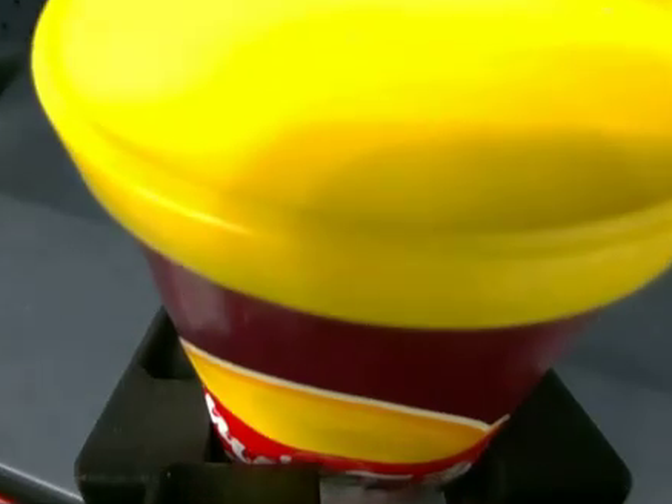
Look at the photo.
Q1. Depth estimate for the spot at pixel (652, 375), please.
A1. Approximately 0.265 m.

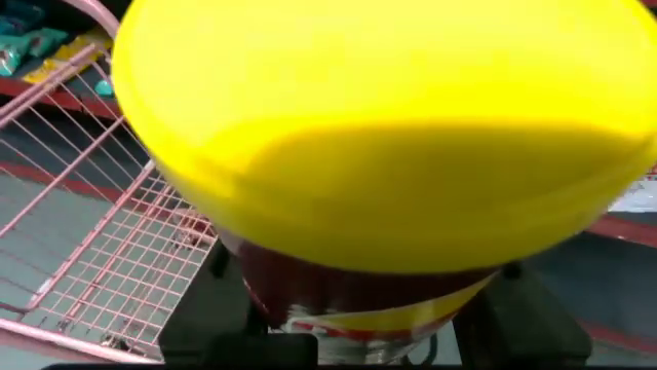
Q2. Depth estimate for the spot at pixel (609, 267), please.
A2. Approximately 1.029 m.

